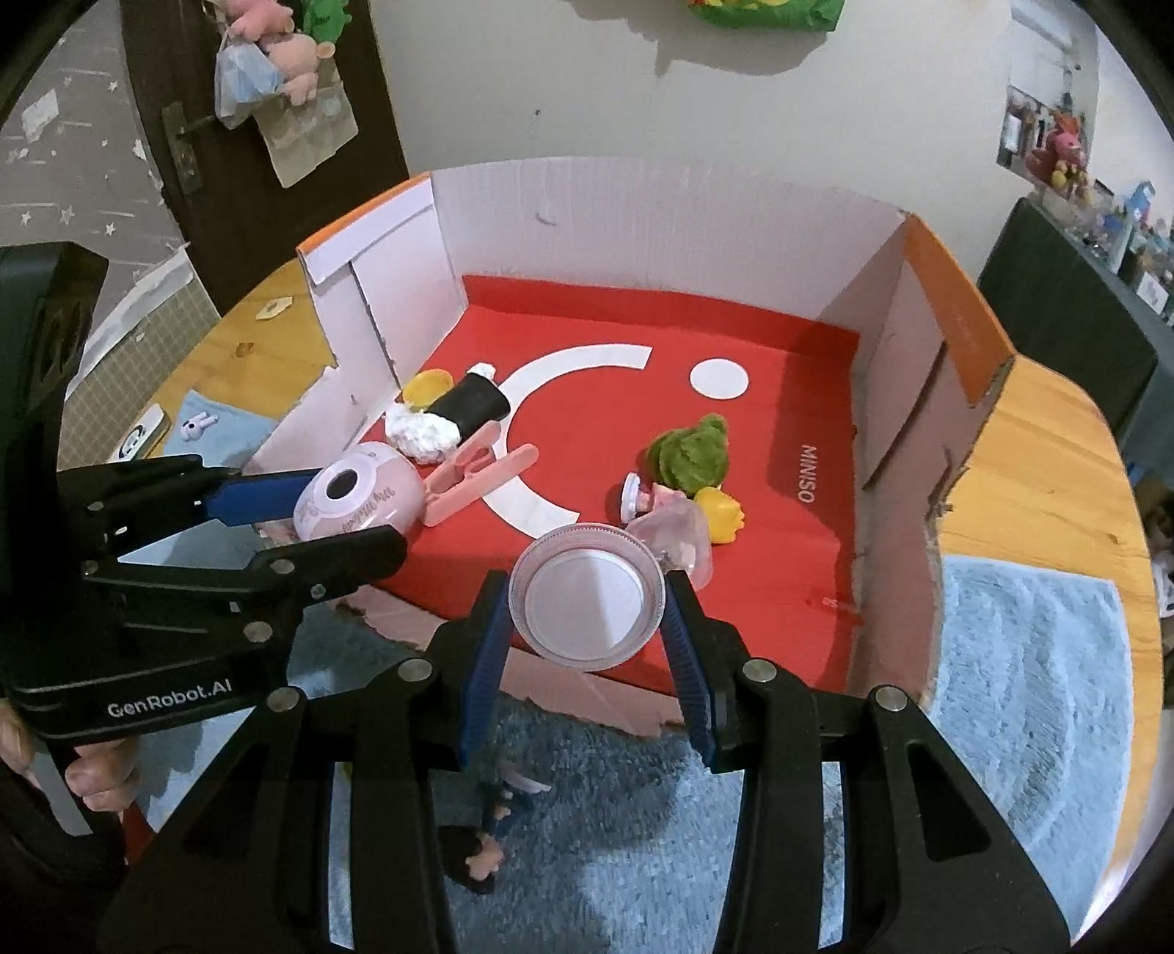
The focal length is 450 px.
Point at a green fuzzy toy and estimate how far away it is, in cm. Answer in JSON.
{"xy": [687, 459], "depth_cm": 17.5}
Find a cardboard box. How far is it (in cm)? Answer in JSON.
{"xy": [805, 279], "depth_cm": 20.4}
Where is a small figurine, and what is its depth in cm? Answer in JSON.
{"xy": [515, 793], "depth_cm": 12.8}
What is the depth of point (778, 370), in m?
0.234
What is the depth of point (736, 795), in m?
0.120
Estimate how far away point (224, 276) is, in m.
0.788
